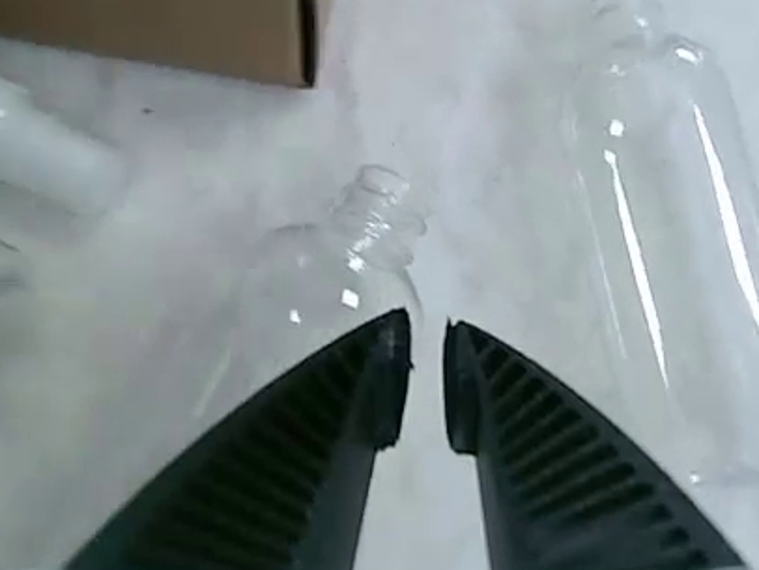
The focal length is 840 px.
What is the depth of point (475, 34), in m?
0.213
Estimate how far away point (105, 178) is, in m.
0.186
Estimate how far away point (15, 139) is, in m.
0.182
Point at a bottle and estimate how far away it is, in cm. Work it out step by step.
Pixel: (709, 350)
Edge pixels: (601, 10), (750, 480)
Size in the image = √((750 - 601)² + (480 - 10)²) = 493 px
Physical size ≈ 12.1 cm
Depth = focal length × physical size / size in the image = 840 × 12.1 / 493 = 20.6 cm
